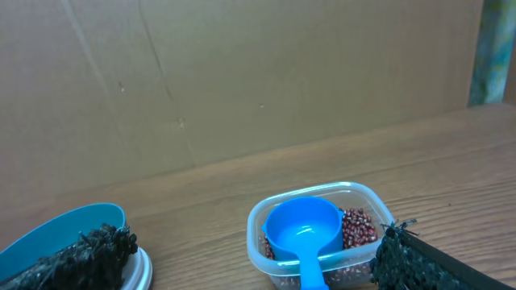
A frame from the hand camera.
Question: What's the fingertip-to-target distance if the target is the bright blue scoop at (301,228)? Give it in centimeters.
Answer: Estimated at 26.4 cm.

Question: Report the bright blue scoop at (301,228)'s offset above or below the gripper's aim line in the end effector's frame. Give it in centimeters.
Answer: You'd move 17.1 cm down.

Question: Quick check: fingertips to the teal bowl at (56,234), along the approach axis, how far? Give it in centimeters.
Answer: Looks like 20.9 cm.

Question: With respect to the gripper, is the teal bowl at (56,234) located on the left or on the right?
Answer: That's left.

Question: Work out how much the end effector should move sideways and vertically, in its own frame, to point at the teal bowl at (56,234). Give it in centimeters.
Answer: Move the gripper 28.6 cm left and 20.0 cm down.

